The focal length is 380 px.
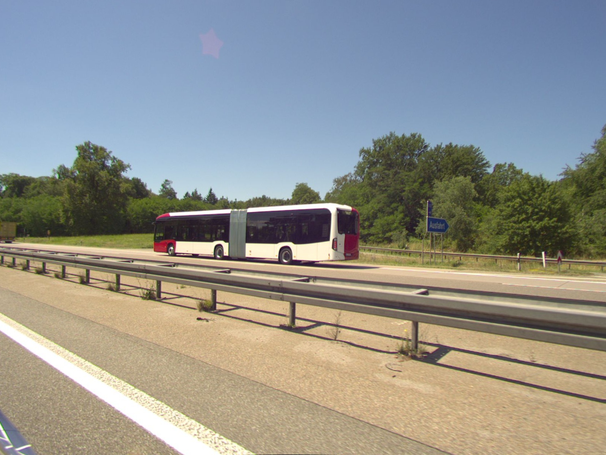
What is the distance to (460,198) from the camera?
4798 cm

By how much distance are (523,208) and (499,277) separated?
77.3 ft

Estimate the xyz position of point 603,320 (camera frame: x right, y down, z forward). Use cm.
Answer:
(247, 74, 318)

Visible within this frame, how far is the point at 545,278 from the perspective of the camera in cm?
1612

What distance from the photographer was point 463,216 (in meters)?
44.6

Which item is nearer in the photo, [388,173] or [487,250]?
[487,250]

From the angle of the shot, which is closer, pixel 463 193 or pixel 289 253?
pixel 289 253

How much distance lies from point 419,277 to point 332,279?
13.2ft

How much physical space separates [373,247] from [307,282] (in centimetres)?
714

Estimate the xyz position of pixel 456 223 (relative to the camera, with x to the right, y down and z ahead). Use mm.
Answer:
(18781, -512, 46763)

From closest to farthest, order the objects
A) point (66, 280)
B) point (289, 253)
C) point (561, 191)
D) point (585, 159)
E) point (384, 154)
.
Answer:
point (66, 280) < point (289, 253) < point (561, 191) < point (585, 159) < point (384, 154)

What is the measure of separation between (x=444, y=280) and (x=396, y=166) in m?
65.1

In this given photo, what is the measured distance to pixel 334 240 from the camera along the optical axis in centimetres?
2195

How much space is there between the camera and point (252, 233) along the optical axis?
23.3 meters

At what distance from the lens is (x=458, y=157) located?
70.7m

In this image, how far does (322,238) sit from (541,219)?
26.9 m

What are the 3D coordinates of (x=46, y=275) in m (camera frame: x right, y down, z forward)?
(-9.22, 1.67, 13.34)

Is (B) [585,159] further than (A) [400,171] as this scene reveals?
No

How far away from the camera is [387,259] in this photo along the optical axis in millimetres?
19819

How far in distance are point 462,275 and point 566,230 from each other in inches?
902

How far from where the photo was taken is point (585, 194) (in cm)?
5226

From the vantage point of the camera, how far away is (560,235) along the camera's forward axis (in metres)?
34.2

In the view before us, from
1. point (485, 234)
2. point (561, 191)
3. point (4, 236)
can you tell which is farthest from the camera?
point (4, 236)
